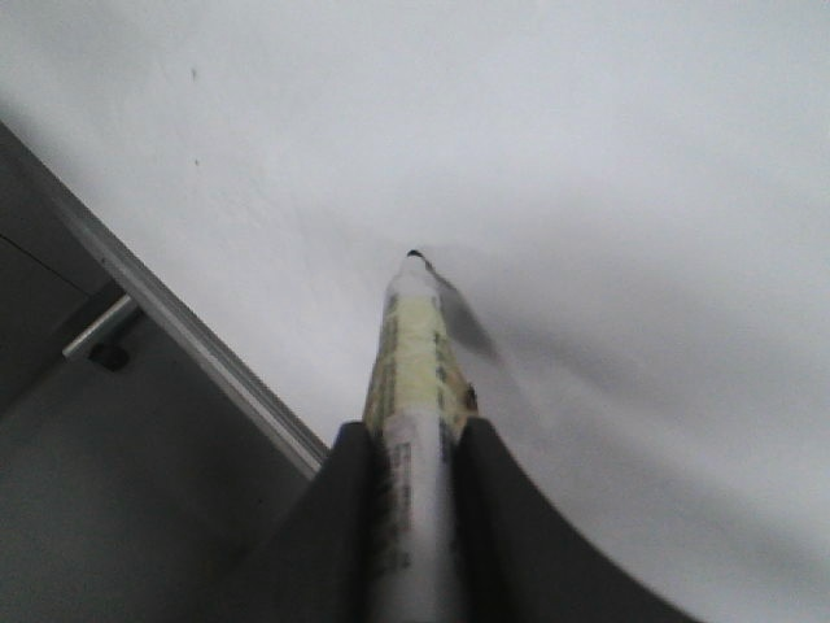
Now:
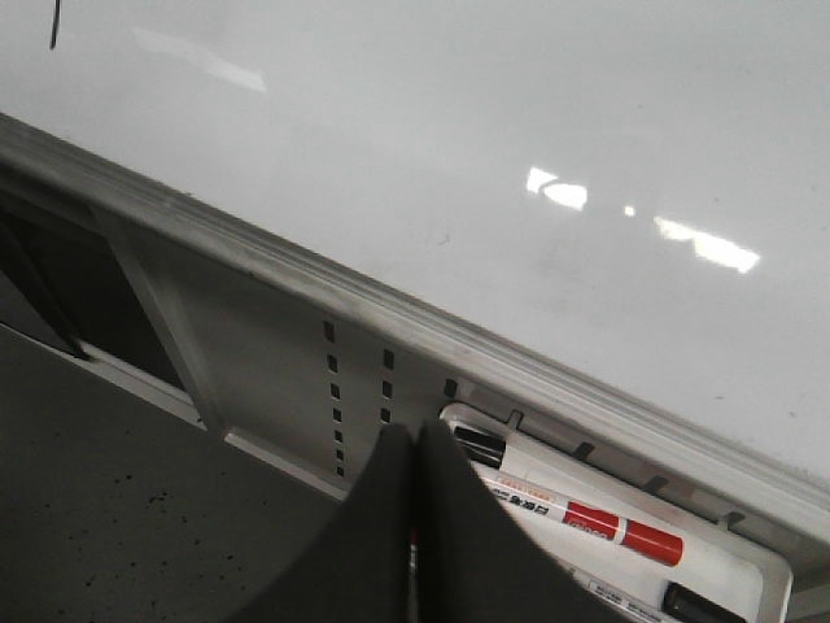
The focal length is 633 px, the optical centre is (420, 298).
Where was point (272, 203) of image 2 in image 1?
out of view
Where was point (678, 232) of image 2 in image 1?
out of view
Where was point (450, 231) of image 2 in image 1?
out of view
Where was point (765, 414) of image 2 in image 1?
out of view
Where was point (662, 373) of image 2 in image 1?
out of view
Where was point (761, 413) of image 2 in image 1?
out of view
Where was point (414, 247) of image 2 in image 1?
out of view
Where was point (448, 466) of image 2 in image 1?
on the gripper
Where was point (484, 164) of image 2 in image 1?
out of view
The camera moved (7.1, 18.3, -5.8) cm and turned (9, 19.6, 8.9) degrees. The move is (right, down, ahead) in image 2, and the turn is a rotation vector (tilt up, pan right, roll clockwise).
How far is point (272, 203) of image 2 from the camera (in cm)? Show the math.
In image 1: out of view, so can't triangulate
Estimated depth ≈ 24.1 cm
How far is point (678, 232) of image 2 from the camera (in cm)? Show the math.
In image 1: out of view, so can't triangulate
Estimated depth ≈ 20.3 cm
